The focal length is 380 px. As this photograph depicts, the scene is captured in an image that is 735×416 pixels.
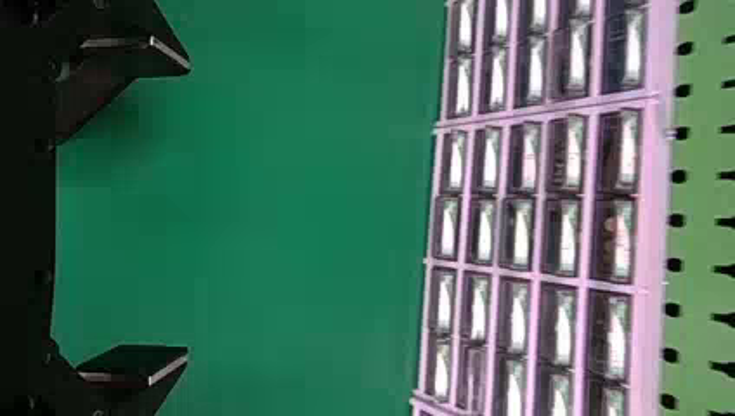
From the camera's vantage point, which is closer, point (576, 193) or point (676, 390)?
point (576, 193)

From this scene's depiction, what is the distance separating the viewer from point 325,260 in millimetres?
383

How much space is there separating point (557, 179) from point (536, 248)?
71mm

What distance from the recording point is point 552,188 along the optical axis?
14.25 inches

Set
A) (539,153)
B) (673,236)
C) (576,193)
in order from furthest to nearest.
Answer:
1. (673,236)
2. (539,153)
3. (576,193)

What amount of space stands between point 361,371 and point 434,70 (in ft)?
1.208

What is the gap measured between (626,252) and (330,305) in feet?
0.904

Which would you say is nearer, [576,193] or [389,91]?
[576,193]

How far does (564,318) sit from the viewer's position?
0.341m

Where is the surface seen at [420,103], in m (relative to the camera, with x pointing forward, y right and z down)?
(0.452, 0.062, -0.131)

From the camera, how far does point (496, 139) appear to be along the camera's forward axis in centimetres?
40.5

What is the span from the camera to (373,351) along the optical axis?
0.420 meters

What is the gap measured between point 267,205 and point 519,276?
0.844 ft

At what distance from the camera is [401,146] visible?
435 millimetres

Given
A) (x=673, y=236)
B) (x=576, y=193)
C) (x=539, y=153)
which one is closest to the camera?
(x=576, y=193)

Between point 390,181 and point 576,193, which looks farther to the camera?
point 390,181

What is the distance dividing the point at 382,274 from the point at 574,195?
0.700 ft

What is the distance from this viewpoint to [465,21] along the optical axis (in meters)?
0.444

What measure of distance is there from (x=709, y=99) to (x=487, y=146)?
248mm

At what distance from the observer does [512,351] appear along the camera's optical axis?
14.60 inches

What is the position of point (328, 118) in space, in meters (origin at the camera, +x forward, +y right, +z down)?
(0.379, -0.041, -0.094)

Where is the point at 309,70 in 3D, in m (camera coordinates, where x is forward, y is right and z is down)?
(0.364, -0.058, -0.138)

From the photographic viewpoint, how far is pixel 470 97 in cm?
43.8
